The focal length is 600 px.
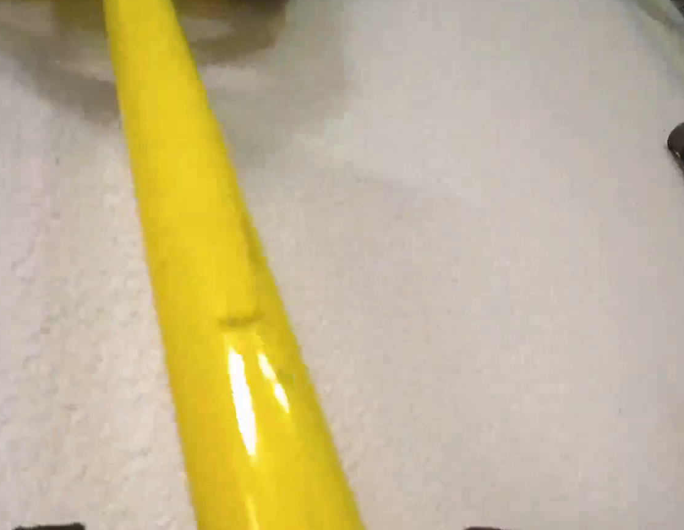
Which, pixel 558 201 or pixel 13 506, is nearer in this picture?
pixel 13 506

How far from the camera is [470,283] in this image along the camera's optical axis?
1.110ft

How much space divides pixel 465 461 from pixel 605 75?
1.971ft

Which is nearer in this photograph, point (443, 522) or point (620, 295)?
point (443, 522)

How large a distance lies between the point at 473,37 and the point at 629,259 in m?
0.235

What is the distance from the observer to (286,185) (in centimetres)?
30.2

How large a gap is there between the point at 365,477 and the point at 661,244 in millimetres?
411

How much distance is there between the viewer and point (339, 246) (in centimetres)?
29.7

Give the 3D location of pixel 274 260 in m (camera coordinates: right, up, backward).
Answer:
(-0.029, 0.004, -0.268)

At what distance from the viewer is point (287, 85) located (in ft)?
1.159

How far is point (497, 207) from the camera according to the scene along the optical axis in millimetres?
402

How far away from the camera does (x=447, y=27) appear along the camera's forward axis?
534mm

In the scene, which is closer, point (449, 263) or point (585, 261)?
point (449, 263)

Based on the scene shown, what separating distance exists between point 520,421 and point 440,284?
82 millimetres

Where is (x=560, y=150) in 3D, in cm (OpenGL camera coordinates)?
(17.9, 9.6, -51.2)

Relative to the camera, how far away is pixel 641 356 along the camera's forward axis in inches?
15.66

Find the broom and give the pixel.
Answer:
[237, 353]

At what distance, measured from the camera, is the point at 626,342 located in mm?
398
